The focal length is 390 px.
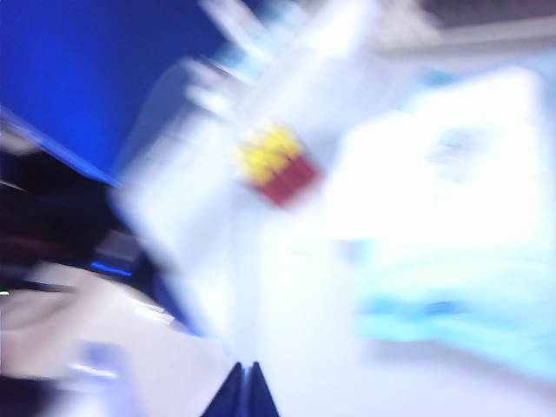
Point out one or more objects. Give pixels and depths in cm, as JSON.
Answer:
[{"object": "packet", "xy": [452, 304], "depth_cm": 22.0}]

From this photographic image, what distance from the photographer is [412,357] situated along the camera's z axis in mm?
254

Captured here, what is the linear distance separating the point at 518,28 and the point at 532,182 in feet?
0.587

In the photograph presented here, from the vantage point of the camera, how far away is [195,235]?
17.85 inches

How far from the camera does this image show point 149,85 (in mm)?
644

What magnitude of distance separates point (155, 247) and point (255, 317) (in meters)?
0.204

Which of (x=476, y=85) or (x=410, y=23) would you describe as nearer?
(x=476, y=85)

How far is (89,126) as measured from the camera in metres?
0.636

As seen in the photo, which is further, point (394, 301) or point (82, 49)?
point (82, 49)

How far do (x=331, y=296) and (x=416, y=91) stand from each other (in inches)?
6.86

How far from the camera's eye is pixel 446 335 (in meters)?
0.221

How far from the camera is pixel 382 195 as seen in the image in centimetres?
27.8

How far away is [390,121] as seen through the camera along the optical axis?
30.2 centimetres

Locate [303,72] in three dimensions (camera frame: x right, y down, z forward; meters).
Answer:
(0.026, -0.172, 0.506)

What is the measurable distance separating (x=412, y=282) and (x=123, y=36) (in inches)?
22.43

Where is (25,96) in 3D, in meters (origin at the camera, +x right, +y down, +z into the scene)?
(-0.382, -0.164, 0.588)

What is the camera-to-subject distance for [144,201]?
57.2cm
